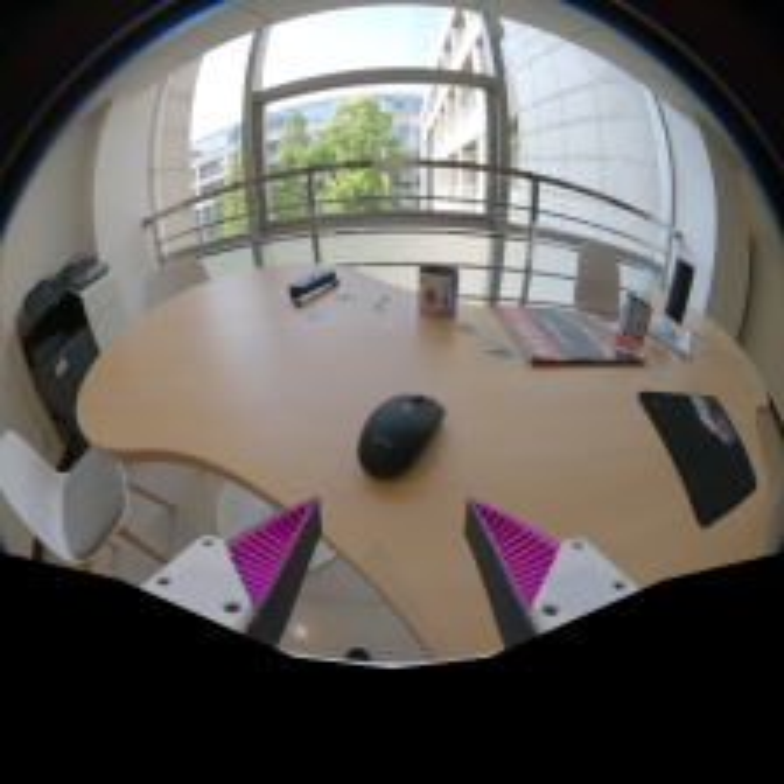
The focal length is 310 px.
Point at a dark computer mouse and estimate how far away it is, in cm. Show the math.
Pixel: (397, 435)
Opposite edges: (370, 416), (423, 450)
Size in pixels = sqrt((423 - 370)^2 + (450 - 416)^2) = 63 px
Physical size ≈ 5.9 cm
Depth = focal length * physical size / size in pixels = 310 * 5.9 / 63 = 29.0 cm
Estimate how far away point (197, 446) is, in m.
0.298
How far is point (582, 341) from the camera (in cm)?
46.4
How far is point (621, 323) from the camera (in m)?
0.503
